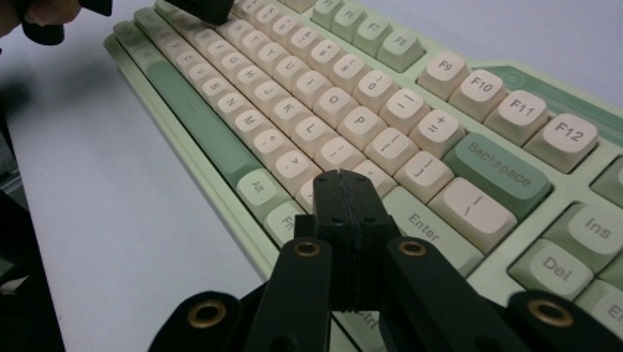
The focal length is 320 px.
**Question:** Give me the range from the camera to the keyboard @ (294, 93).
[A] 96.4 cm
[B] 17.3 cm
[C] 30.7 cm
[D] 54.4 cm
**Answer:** [B] 17.3 cm

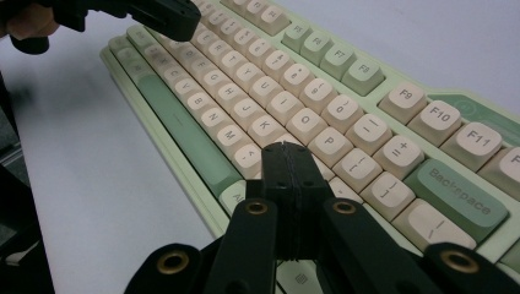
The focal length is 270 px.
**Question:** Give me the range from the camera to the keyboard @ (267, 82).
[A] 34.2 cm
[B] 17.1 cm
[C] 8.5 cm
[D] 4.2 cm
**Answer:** [B] 17.1 cm

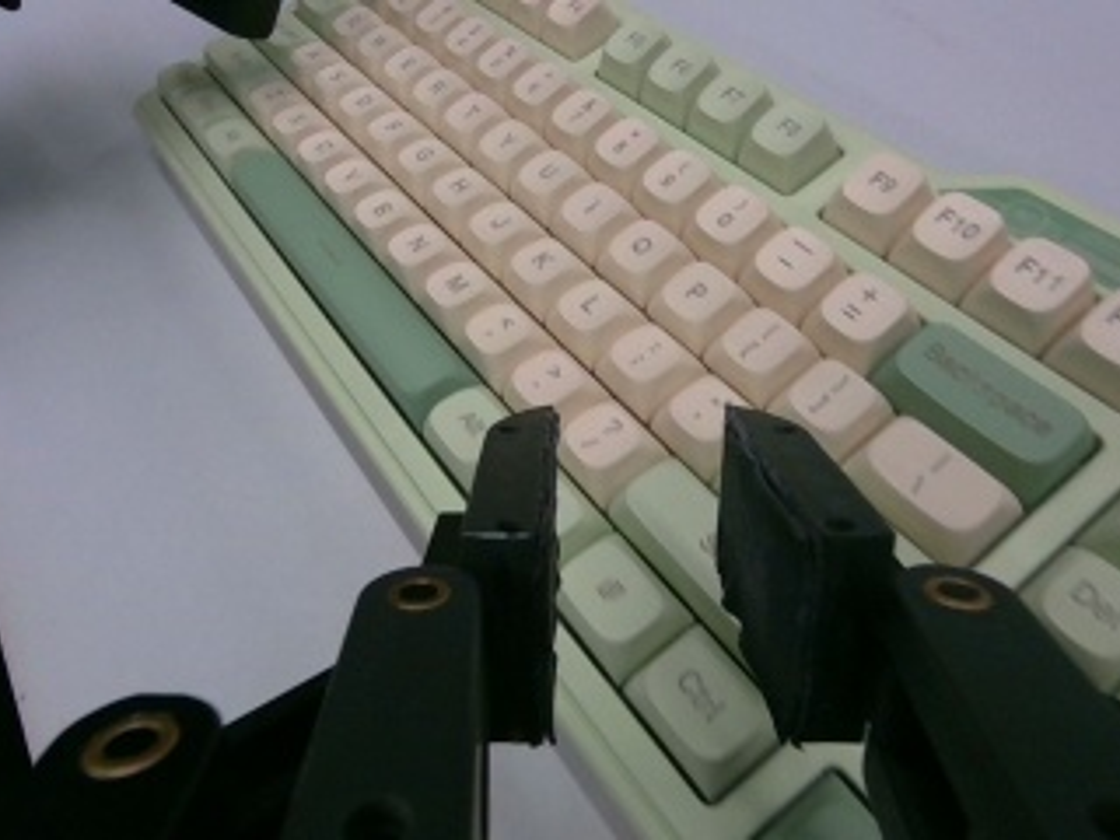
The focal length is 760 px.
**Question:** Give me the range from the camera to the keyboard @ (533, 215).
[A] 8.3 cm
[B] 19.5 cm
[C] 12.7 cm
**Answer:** [B] 19.5 cm

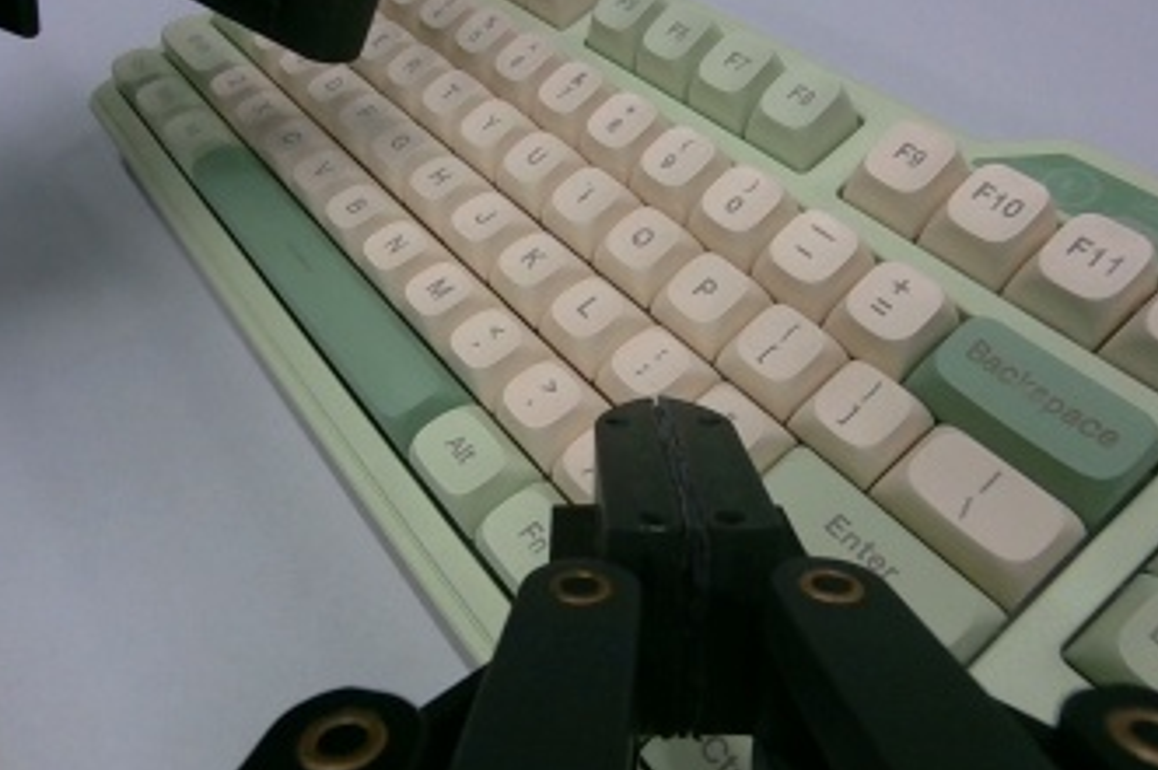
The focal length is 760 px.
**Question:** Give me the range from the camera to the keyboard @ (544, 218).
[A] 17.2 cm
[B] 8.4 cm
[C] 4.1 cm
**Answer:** [A] 17.2 cm

